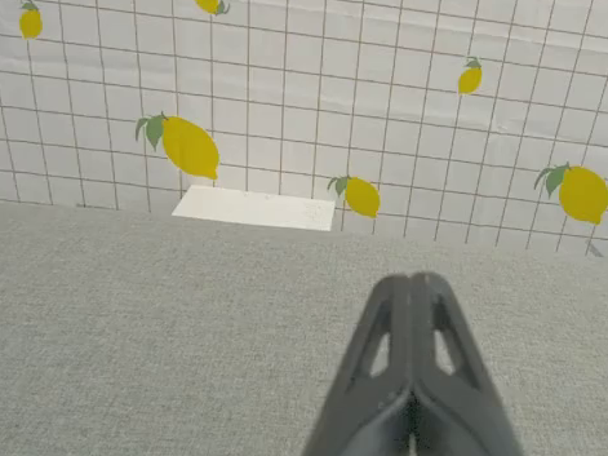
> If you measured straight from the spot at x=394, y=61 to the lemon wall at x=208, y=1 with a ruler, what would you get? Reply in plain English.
A string stretched from the spot at x=394, y=61 to the lemon wall at x=208, y=1 would measure 25.5 cm.
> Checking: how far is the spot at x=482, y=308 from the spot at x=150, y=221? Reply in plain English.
The estimated distance from the spot at x=150, y=221 to the spot at x=482, y=308 is 23.4 cm.
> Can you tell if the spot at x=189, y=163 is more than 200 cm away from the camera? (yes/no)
No
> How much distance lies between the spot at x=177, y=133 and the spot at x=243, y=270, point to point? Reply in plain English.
A string stretched from the spot at x=177, y=133 to the spot at x=243, y=270 would measure 59.5 cm.
